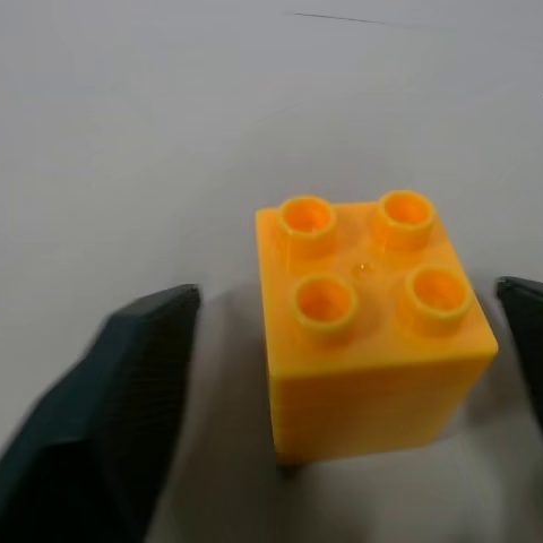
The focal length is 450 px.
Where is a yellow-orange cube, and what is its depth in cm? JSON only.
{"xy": [370, 328], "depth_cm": 7.1}
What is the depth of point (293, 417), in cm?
7.5
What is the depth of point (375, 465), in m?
0.089
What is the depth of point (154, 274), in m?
0.114
